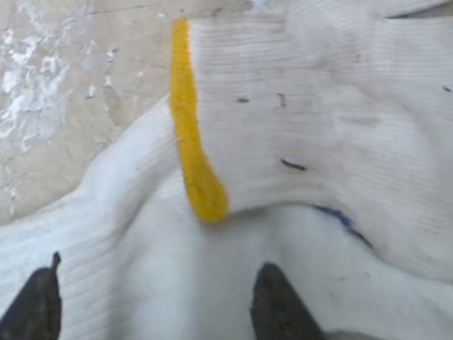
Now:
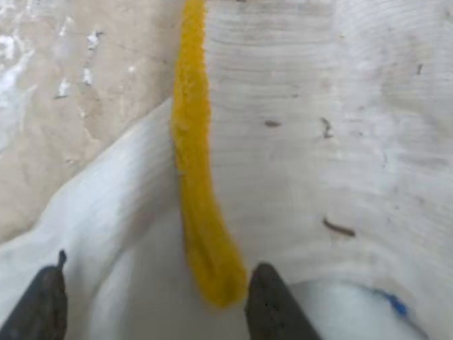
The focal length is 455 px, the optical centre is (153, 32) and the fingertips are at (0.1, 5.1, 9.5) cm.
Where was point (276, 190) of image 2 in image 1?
[248, 144]
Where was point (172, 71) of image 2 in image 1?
[168, 71]
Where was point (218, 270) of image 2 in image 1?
[208, 195]
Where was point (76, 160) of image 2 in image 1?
[104, 142]
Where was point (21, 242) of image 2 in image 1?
[69, 197]
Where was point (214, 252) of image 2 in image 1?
[205, 190]
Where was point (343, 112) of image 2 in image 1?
[296, 89]
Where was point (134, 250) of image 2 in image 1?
[151, 198]
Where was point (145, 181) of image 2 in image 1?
[154, 148]
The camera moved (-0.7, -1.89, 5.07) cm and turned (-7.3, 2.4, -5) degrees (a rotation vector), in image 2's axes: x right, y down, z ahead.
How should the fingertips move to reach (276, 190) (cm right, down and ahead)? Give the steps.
In image 1: (248, 144)
Lens distortion: small
Corrected for the turn = (248, 144) rotated by (7.3, -2.4, 5) degrees = (219, 90)
Disparity in y = 90 - 190 = -100 px
Pixels from centre = 90 - 32 = 58 px
Depth = (focal length * move down - pixels from centre * move ahead) / disparity = (455 * (-1.89) - 58 * 5.07) / (-100) = (-859.95 - 294.06) / (-100) = -1154.01 / (-100) = 11.5 cm
Right of the camera ≈ 3.1 cm
Down from the camera ≈ 3.7 cm
From the fingertips = (right, down, depth) - fingertips = (3.1, 3.7, 11.5) - (0.1, 5.1, 9.5) = (3.0, -1.4, 2.0) cm
Between the fingers? no
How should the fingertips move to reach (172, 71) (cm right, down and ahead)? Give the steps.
In image 1: (168, 71)
Lens distortion: small
Corrected for the turn = (168, 71) rotated by (7.3, -2.4, 5) degrees = (148, 13)
Disparity in y = 13 - 71 = -58 px
Pixels from centre = 13 - 32 = -19 px
Depth = (focal length * move down - pixels from centre * move ahead) / disparity = (455 * (-1.89) - (-19) * 5.07) / (-58) = (-859.95 - (-96.33)) / (-58) = -763.62 / (-58) = 13.2 cm
Right of the camera = (x - centre x) * depth / focal length = (172 - 153) * 13.2 / 455 = 0.6 cm
Down from the camera = (y - centre y) * depth / focal length = (71 - 32) * 13.2 / 455 = 1.1 cm
From the fingertips = (right, down, depth) - fingertips = (0.6, 1.1, 13.2) - (0.1, 5.1, 9.5) = (0.5, -4.0, 3.7) cm
Between the fingers? no
